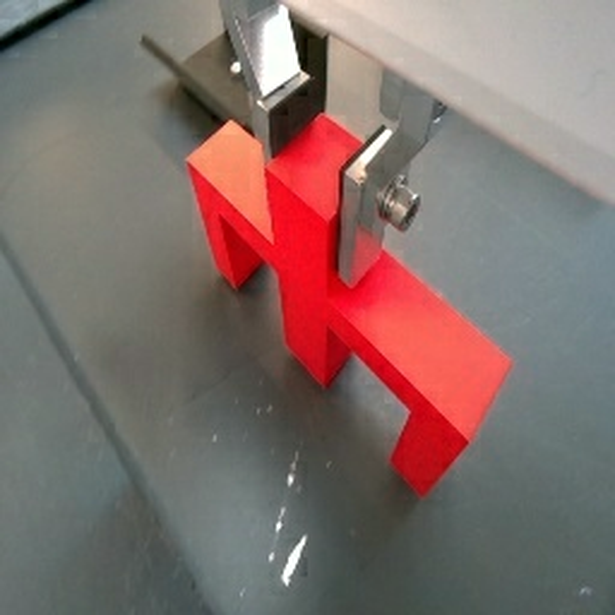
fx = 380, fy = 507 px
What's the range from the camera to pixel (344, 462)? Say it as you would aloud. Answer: One hundred ninety-five millimetres
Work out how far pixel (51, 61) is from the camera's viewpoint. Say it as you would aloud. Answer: Three hundred forty-three millimetres
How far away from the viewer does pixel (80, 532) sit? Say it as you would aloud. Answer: One hundred seventy-one millimetres
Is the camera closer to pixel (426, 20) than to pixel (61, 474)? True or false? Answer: True
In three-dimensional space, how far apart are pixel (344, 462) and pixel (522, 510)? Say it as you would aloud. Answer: Eighty-nine millimetres
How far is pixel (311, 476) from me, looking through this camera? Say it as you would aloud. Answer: One hundred ninety-two millimetres
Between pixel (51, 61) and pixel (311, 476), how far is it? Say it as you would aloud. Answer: Three hundred sixty-six millimetres
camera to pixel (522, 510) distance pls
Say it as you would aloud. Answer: One hundred eighty-three millimetres
